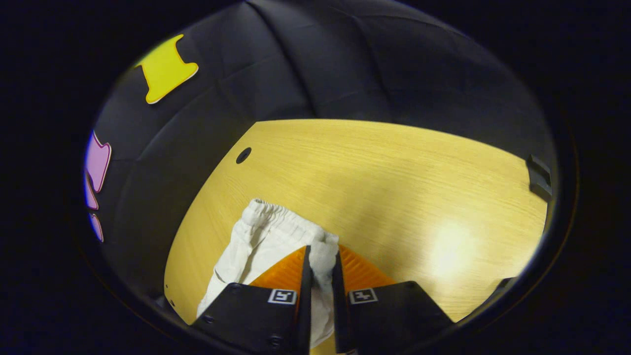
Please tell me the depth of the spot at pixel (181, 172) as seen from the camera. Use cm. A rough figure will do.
35 centimetres.
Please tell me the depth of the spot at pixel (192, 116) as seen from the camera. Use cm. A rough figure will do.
32 centimetres.
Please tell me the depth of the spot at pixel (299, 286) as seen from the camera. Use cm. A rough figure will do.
7 centimetres.
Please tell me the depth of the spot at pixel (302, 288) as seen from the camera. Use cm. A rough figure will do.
7 centimetres.
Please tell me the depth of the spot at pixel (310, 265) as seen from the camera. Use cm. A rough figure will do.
10 centimetres.
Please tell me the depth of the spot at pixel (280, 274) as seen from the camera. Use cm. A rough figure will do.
8 centimetres.
